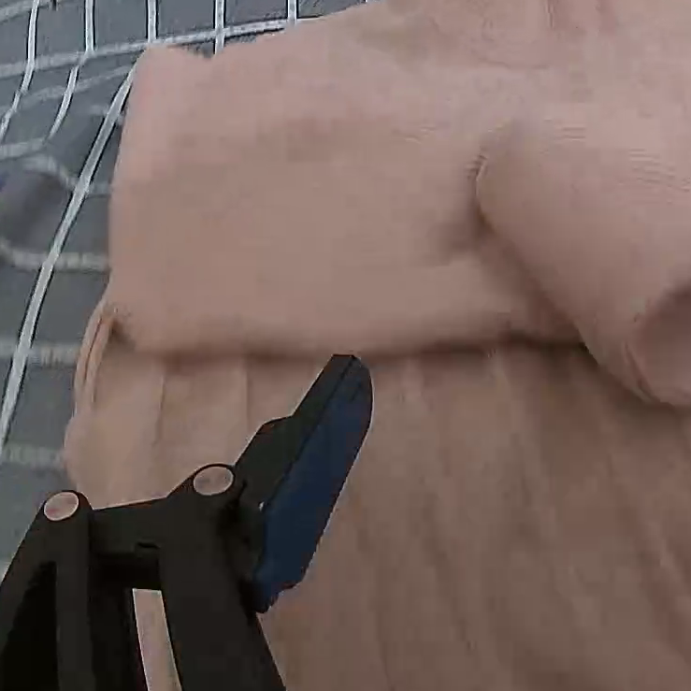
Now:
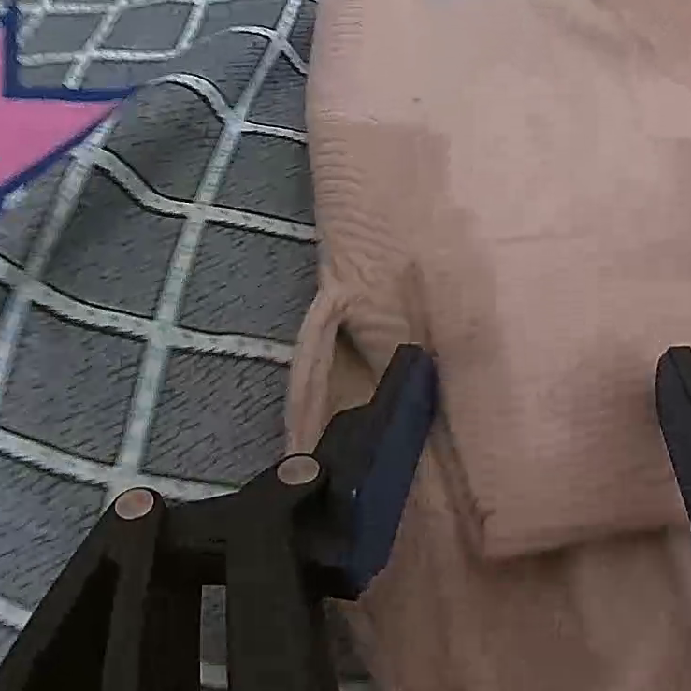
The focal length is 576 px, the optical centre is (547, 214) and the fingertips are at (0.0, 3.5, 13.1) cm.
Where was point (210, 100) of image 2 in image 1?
[57, 177]
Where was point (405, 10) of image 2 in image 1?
[183, 71]
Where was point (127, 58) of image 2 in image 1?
[14, 153]
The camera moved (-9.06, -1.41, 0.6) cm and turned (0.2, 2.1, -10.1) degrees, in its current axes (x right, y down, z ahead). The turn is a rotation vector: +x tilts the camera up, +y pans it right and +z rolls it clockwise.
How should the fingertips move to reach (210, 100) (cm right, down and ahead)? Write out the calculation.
In image 1: (57, 177)
Lens distortion: too large to triangulate
Estimated depth ≈ 15.4 cm
Right of the camera ≈ -10.4 cm
Down from the camera ≈ -3.5 cm
Offset = (right, down, depth) − fingertips = (-10.4, -3.5, 15.4) − (0.0, 3.5, 13.1) = (-10.4, -7.0, 2.3) cm
If I closed now, would that point be between the fingertips? no
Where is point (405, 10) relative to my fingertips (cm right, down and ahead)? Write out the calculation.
In image 1: (183, 71)
Lens distortion: too large to triangulate
Estimated depth ≈ 18.3 cm
Right of the camera ≈ -4.8 cm
Down from the camera ≈ -6.9 cm
Offset = (right, down, depth) − fingertips = (-4.8, -6.9, 18.3) − (0.0, 3.5, 13.1) = (-4.8, -10.4, 5.2) cm
If I closed now, would that point be between the fingertips? no
